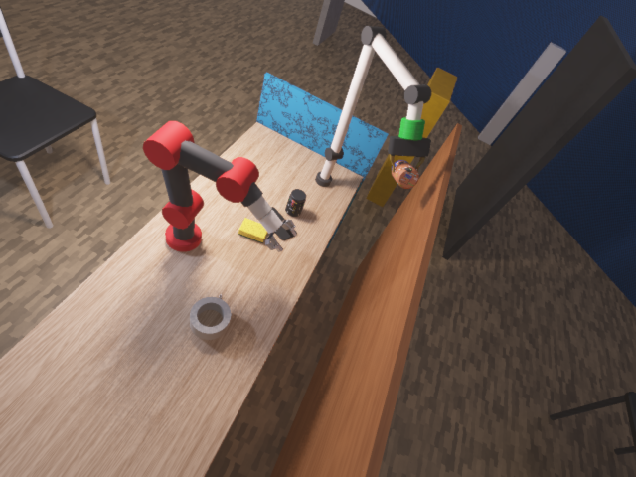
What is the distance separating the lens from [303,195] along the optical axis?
1.358 m

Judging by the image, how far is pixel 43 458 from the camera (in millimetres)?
784

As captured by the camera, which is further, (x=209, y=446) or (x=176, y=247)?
(x=176, y=247)

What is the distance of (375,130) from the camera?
152.9 centimetres

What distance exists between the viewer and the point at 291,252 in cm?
130.7

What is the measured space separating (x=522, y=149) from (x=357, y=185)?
1.073 meters

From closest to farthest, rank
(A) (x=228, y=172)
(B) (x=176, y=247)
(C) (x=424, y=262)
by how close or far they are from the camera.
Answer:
(C) (x=424, y=262) < (A) (x=228, y=172) < (B) (x=176, y=247)

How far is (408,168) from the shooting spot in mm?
1105

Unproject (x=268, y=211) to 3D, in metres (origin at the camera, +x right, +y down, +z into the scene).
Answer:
(-0.138, -0.077, 1.001)

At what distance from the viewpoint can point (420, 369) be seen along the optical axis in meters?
1.863

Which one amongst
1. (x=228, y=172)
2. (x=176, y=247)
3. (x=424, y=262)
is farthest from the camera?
(x=176, y=247)

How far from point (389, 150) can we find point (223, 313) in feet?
2.353

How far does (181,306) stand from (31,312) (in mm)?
915

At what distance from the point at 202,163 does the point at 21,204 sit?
1462 mm

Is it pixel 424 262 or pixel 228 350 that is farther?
pixel 228 350

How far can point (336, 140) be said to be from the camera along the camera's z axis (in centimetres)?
139.9

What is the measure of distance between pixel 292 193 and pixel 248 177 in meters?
0.400

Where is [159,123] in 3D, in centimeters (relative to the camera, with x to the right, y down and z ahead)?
(-106.9, -77.4, 240.1)

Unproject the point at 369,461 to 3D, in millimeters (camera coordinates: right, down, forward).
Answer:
(83, 361, 576)

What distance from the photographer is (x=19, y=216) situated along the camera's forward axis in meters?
1.740

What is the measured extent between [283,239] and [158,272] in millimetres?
438

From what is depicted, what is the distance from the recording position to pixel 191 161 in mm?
914
